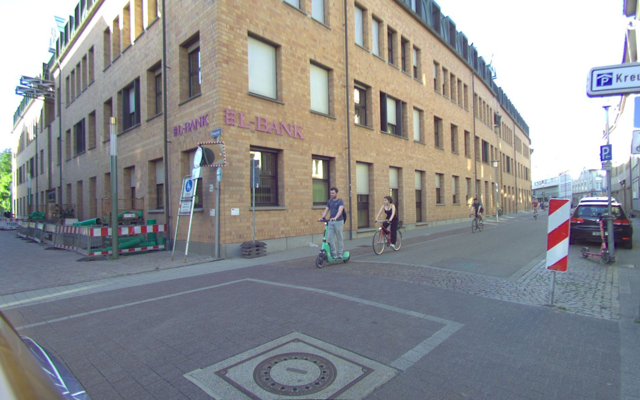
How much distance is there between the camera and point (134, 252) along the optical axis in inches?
451

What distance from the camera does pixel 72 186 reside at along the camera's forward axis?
75.4 ft

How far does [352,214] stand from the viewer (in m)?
8.74

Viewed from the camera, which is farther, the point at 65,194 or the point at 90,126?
the point at 65,194

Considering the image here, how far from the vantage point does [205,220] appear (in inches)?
423

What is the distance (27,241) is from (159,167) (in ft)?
38.3

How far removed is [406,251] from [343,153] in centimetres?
575

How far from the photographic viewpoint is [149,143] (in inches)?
546

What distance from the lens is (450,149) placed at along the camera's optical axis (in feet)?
78.8

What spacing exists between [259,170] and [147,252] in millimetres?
5242

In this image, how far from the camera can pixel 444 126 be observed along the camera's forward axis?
2353 cm

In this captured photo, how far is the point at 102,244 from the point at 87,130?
11.7 metres

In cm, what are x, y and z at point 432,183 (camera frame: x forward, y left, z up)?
(2156, -761, 98)

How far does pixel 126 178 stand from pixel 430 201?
56.7ft

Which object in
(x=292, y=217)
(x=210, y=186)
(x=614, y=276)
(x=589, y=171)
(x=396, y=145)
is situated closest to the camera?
(x=614, y=276)

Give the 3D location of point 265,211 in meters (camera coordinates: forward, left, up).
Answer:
(11.35, 1.69, -0.43)

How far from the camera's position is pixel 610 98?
8.49 m

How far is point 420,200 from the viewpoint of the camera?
2108cm

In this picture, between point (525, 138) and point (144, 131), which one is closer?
point (144, 131)

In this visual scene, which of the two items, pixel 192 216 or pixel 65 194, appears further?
pixel 65 194

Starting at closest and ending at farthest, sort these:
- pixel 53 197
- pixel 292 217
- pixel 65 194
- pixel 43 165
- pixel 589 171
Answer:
pixel 292 217
pixel 65 194
pixel 53 197
pixel 43 165
pixel 589 171

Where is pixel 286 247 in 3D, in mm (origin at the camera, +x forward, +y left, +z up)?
(12004, 1031, -1719)

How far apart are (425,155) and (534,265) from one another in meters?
13.8
